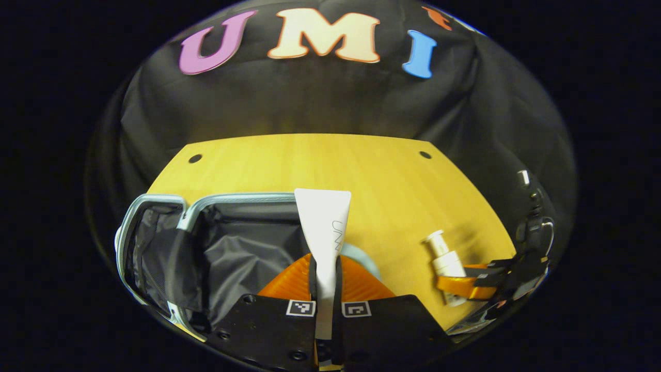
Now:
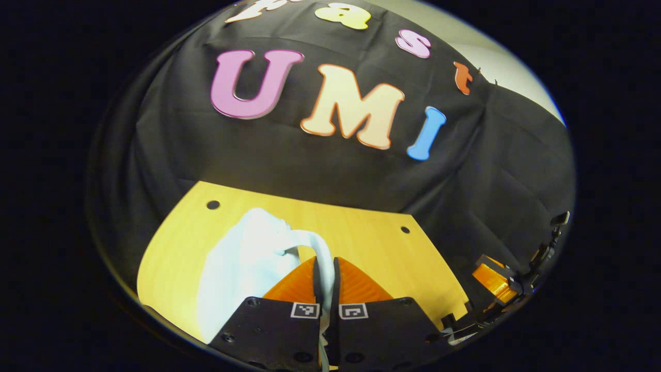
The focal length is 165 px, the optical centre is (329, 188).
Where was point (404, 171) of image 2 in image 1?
[406, 90]
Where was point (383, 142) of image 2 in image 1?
[370, 56]
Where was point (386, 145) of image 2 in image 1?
[375, 60]
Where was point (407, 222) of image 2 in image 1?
[426, 148]
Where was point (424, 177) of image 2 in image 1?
[433, 98]
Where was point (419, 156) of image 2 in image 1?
[419, 73]
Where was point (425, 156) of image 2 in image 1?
[427, 74]
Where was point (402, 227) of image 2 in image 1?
[420, 152]
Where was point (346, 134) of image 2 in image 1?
[322, 52]
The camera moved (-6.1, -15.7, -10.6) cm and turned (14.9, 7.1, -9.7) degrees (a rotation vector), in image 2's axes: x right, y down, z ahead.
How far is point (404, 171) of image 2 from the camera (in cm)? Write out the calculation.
Match in image 1: (406, 90)
Lens distortion: too large to triangulate
Estimated depth ≈ 72.0 cm
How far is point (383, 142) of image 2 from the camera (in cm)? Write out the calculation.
Match in image 1: (370, 56)
Lens distortion: too large to triangulate
Estimated depth ≈ 61.4 cm
